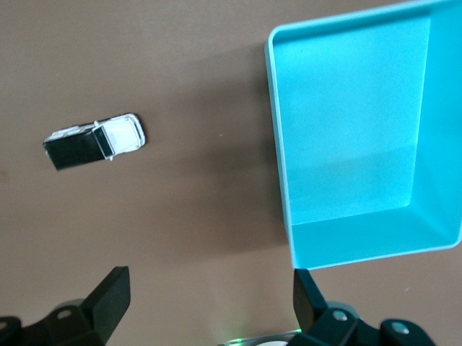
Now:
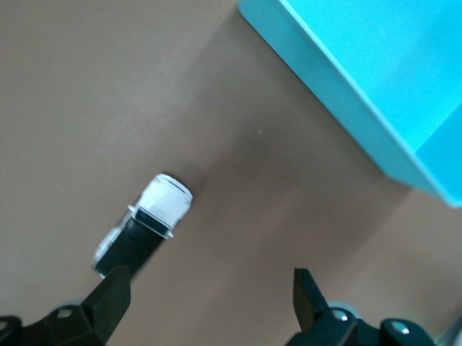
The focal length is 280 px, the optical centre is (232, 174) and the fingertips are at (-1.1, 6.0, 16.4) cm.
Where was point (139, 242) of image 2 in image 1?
[86, 148]
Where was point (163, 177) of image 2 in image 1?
[132, 118]
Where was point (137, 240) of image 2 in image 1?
[85, 146]
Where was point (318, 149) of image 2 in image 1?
[252, 175]
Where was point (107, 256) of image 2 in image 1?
[58, 141]
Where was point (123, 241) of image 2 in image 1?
[75, 139]
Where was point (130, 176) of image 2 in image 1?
[111, 99]
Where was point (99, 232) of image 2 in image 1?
[65, 121]
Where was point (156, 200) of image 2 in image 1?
[116, 130]
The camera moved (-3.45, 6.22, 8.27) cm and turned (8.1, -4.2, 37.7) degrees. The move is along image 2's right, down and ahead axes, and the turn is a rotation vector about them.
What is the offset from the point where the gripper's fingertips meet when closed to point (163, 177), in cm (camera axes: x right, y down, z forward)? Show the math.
Match in image 1: (132, 118)
Lens distortion: small
With the camera's turn undone = (132, 118) rotated by (-8.1, 4.2, -37.7) degrees = (153, 220)
Parallax in y = 220 - 177 = 43 px
Pixels from centre = 220 - 174 = 46 px
Depth = (focal length * move down - pixels from centre * move ahead) / parallax = (280 * 6.22 - 46 * 8.27) / 43 = (1741.6 - 380.42) / 43 = 1361.18 / 43 = 31.7 cm
Right of the camera = (x - centre x) * depth / focal length = (163 - 232) * 31.7 / 280 = -7.8 cm
Down from the camera = (y - centre y) * depth / focal length = (177 - 174) * 31.7 / 280 = 0.3 cm
From the fingertips = (right, down, depth) - fingertips = (-7.8, 0.3, 31.7) - (-1.1, 6.0, 16.4) = (-6.7, -5.7, 15.3) cm
Between the fingers? no
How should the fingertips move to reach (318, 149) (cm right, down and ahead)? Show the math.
Match in image 1: (252, 175)
Lens distortion: small
With the camera's turn undone = (252, 175) rotated by (-8.1, 4.2, -37.7) degrees = (281, 193)
Parallax in y = 193 - 149 = 44 px
Pixels from centre = 193 - 174 = 19 px
Depth = (focal length * move down - pixels from centre * move ahead) / parallax = (280 * 6.22 - 19 * 8.27) / 44 = (1741.6 - 157.13) / 44 = 1584.47 / 44 = 36.0 cm
Right of the camera = (x - centre x) * depth / focal length = (318 - 232) * 36.0 / 280 = 11.1 cm
Down from the camera = (y - centre y) * depth / focal length = (149 - 174) * 36.0 / 280 = -3.2 cm
From the fingertips = (right, down, depth) - fingertips = (11.1, -3.2, 36.0) - (-1.1, 6.0, 16.4) = (12.2, -9.2, 19.6) cm
Between the fingers? no
